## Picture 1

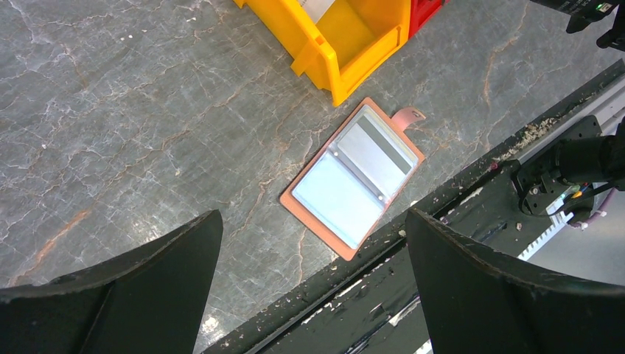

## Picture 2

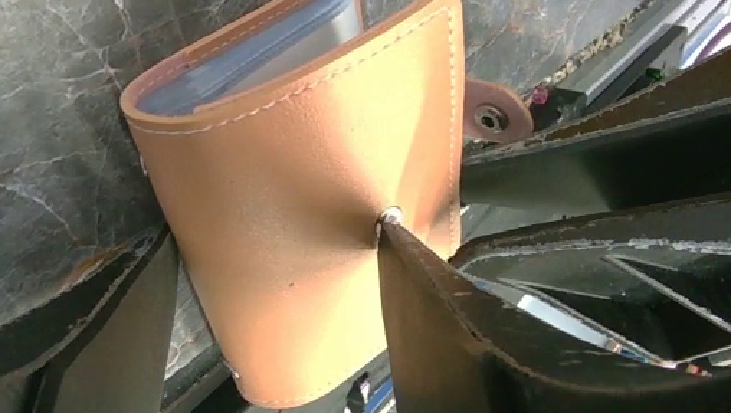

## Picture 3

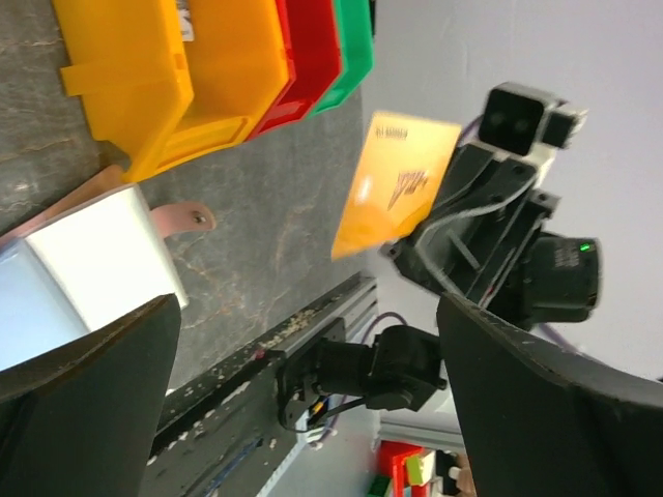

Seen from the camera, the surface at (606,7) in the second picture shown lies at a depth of 35 cm.
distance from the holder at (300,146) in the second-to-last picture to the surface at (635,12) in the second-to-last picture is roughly 35 cm
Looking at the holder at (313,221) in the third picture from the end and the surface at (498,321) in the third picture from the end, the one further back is the holder at (313,221) in the third picture from the end.
